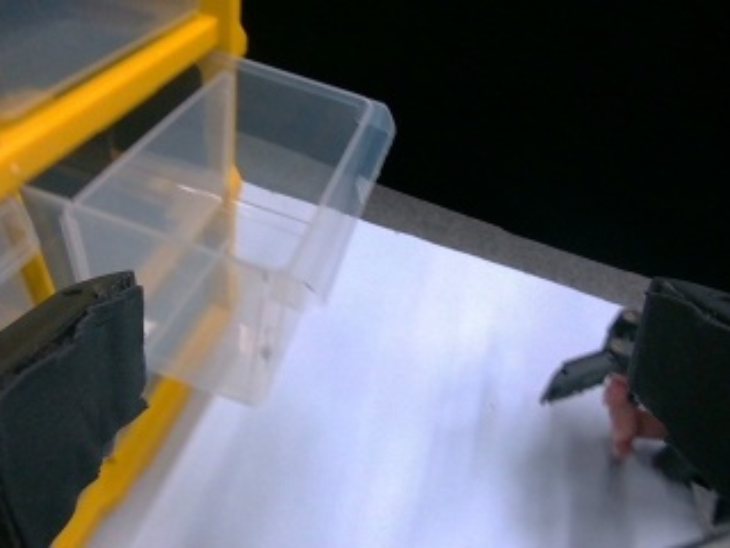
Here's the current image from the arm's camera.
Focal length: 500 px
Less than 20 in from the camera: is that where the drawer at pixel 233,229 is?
yes

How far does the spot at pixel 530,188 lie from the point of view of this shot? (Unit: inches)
49.4 in

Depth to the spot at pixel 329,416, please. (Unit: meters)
0.328 m

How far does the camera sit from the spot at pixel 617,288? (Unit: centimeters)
136.9 cm

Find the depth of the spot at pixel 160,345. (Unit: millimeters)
177 mm

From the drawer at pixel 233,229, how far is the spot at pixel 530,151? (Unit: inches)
41.7 in

